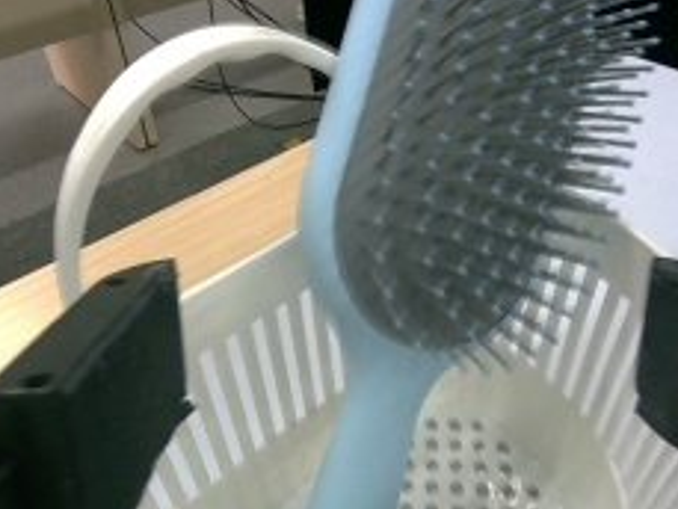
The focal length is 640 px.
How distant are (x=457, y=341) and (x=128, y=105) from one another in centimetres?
7.5

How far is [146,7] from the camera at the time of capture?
1.561 m

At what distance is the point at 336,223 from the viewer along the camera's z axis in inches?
3.58

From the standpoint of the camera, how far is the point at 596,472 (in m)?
0.198

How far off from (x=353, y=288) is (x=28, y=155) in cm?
188.7

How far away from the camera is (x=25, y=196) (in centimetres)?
160.1

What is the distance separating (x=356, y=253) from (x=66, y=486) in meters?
0.047

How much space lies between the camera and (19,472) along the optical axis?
0.067 meters

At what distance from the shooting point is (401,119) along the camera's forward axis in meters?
0.088

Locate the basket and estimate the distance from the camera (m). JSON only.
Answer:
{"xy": [253, 353], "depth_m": 0.188}

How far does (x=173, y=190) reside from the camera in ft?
5.254

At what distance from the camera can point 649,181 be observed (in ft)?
1.161

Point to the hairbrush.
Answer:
(475, 146)

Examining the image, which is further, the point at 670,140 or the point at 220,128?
the point at 220,128

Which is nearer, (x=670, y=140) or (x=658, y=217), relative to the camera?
(x=658, y=217)

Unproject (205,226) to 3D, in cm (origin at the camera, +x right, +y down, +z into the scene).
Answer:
(-7.8, -1.7, 37.9)

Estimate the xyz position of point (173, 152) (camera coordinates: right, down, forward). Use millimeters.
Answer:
(-445, -276, 1741)

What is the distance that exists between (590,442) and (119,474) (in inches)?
6.44
